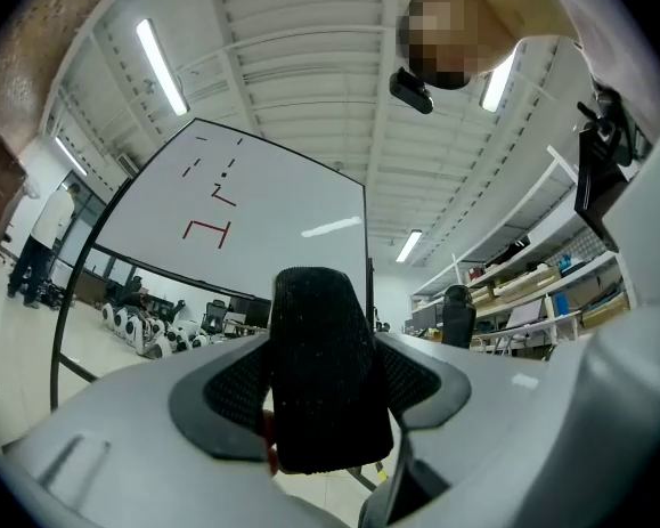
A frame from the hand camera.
What's the depth of the spot at pixel (x=386, y=181) in this frame? Use cm. Format: JSON Answer: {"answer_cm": 241.3}
i need the depth for the eraser at (x=330, y=384)
Use cm. Format: JSON Answer: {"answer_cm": 9.0}
Quick one: depth of the spot at pixel (x=446, y=324)? Use cm. Format: JSON Answer: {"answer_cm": 115.2}
